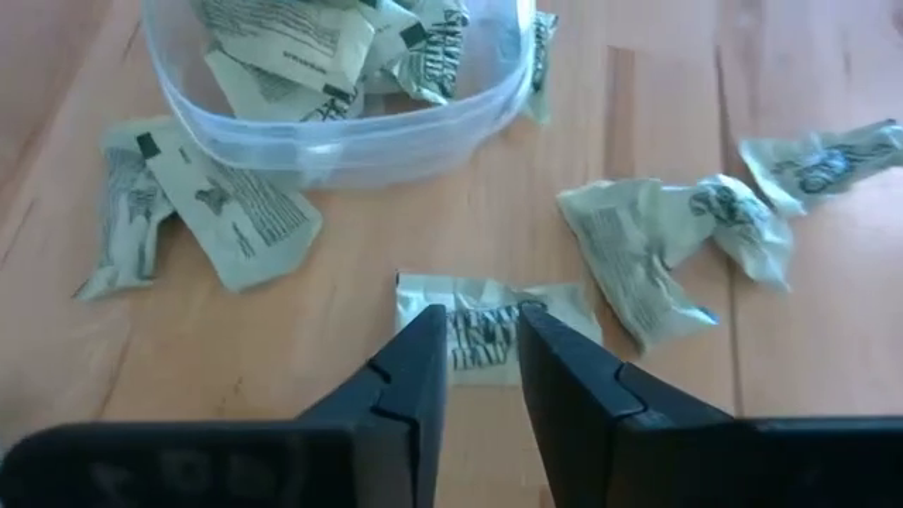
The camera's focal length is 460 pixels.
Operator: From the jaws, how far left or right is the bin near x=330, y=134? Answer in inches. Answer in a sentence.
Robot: The arm's lateral step to align the jaws with the bin near x=330, y=134 is 1.4 in left.
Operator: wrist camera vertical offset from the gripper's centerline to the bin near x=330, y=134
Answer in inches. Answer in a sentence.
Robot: Viewed through the wrist-mounted camera, the bin near x=330, y=134 is displaced vertically from the gripper's boresight by 1.7 in up.
